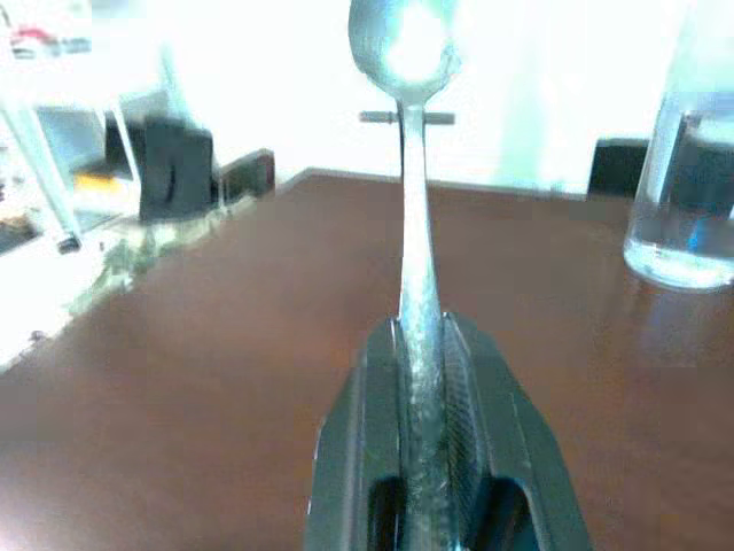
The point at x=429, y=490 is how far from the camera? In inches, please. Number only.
2.9
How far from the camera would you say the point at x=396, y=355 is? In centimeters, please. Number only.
8.6
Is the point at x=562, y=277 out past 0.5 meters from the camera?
no
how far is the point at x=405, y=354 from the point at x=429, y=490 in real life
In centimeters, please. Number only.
2.7
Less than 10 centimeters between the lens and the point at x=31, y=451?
no
